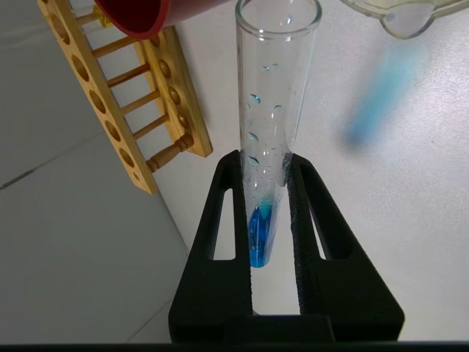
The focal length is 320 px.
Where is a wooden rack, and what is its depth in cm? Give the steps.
Position in the image: (162, 67)
Opposite edges: (89, 100), (182, 50)
Apparent size = √((182 - 89)² + (100 - 50)²) = 106 px
Physical size ≈ 9.4 cm
Depth = focal length × physical size / apparent size = 320 × 9.4 / 106 = 28.4 cm
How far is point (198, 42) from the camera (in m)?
0.27
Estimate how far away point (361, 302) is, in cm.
6.9
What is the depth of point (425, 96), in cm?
16.4
